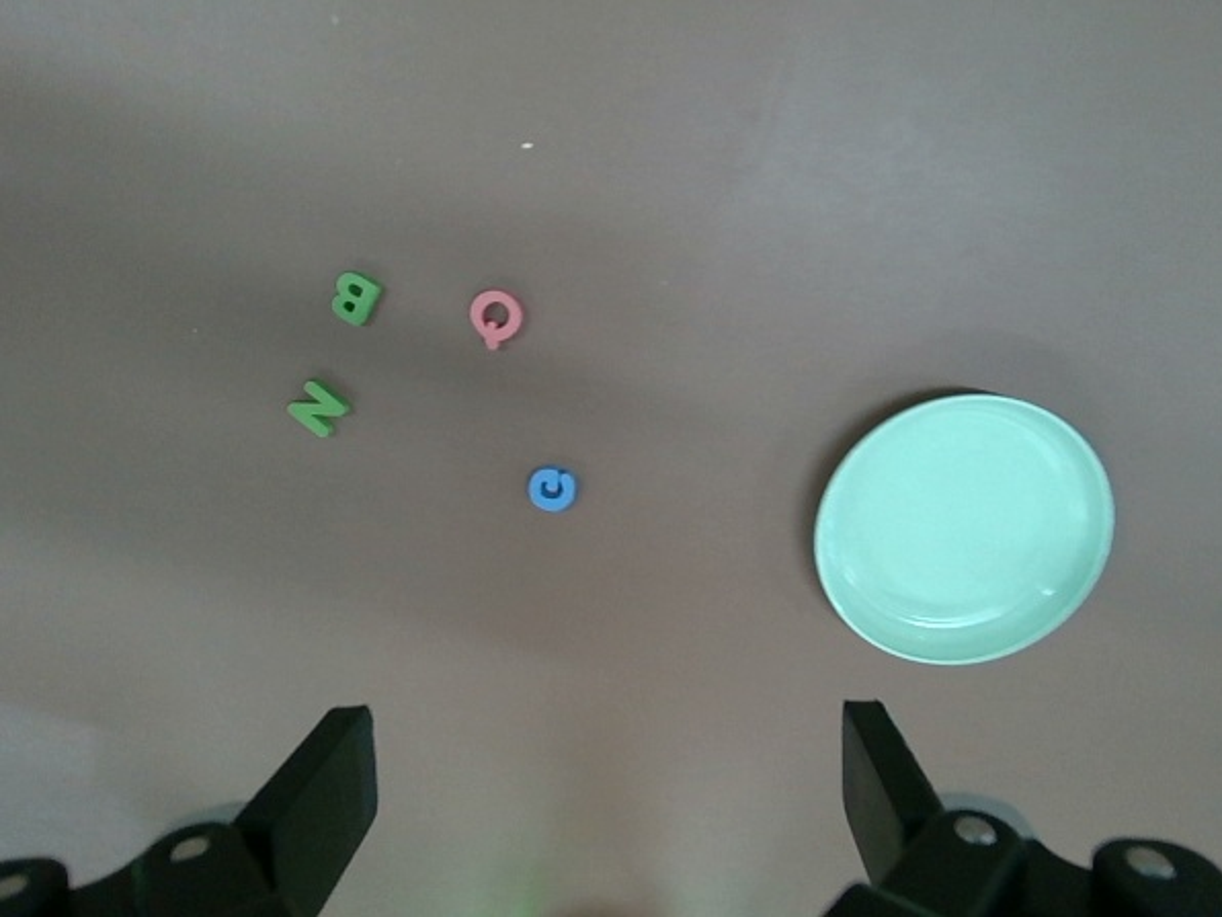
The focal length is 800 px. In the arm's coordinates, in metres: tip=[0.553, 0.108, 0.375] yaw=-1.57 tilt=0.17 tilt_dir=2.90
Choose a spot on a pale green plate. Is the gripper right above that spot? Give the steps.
Pale green plate: at (964, 522)
Going straight down, the gripper lands at: (661, 359)
Offset right in the picture ≈ 0.211 m
Offset up in the picture ≈ -0.116 m
Picture right, in the arm's axes = (cos(yaw), sin(yaw)) = (cos(-1.57), sin(-1.57)) = (0.001, -1.000)
Picture up, in the arm's axes = (-sin(yaw), cos(yaw)) = (1.000, 0.001)
Move = offset right × picture right + offset up × picture up = 0.211 × (0.001, -1.000) + (-0.116) × (1.000, 0.001) = (-0.116, -0.211) m
New position = tip + move = (0.553, 0.108) + (-0.116, -0.211) = (0.437, -0.103) m
Distance to move = √((-0.116)² + (-0.211)²) = 0.241 m
Lined up (within 0.02 m)? 0.241 ≥ 0.02, so no
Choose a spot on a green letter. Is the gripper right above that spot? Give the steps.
Green letter: at (312, 413)
Going straight down, the gripper lands at: (661, 359)
Offset right in the picture ≈ -0.237 m
Offset up in the picture ≈ -0.033 m
Picture right, in the arm's axes = (cos(yaw), sin(yaw)) = (cos(-1.57), sin(-1.57)) = (0.001, -1.000)
Picture up, in the arm's axes = (-sin(yaw), cos(yaw)) = (1.000, 0.001)
Move = offset right × picture right + offset up × picture up = -0.237 × (0.001, -1.000) + (-0.033) × (1.000, 0.001) = (-0.033, 0.237) m
New position = tip + move = (0.553, 0.108) + (-0.033, 0.237) = (0.520, 0.345) m
Distance to move = √((-0.033)² + 0.237²) = 0.239 m
Lined up (within 0.02 m)? 0.239 ≥ 0.02, so no
